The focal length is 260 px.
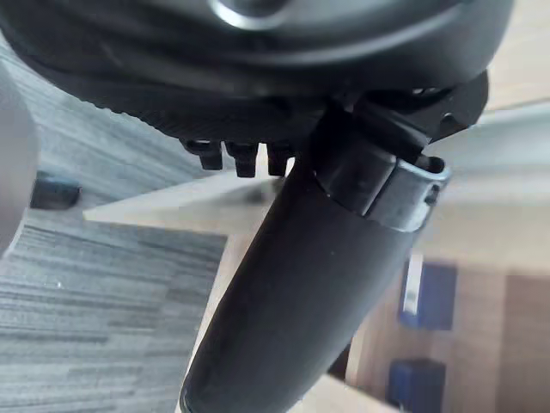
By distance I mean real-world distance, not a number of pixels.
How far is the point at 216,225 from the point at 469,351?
2.325 feet

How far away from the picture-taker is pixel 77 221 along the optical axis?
0.538 m

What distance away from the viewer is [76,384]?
538 millimetres

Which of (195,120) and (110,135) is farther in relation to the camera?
(110,135)

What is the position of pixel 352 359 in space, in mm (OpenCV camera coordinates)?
(109, 225, 417)

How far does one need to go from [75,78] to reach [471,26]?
0.064 meters

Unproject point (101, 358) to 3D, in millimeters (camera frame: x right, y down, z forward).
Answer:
(-405, 305, 569)

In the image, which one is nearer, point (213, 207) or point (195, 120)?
point (195, 120)

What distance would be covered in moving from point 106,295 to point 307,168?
683 mm

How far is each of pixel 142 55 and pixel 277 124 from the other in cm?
3.1

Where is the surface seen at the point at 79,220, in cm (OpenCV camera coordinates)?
(-42.9, 0.1, 53.9)

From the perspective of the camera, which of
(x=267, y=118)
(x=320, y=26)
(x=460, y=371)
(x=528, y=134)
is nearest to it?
(x=320, y=26)

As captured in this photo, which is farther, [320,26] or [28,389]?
[28,389]

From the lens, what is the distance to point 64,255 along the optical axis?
0.522 meters

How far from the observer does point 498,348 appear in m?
0.566

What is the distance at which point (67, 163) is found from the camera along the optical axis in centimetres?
52.4

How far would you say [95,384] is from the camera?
22.15 inches

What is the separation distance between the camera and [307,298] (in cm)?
5.0

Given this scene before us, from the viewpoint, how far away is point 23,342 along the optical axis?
0.480m

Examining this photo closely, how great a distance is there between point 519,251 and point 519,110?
0.085 meters

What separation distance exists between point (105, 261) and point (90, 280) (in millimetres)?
46

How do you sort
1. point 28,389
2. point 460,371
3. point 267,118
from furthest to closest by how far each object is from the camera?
point 460,371 → point 28,389 → point 267,118

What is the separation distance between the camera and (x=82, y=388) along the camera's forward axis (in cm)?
54.6
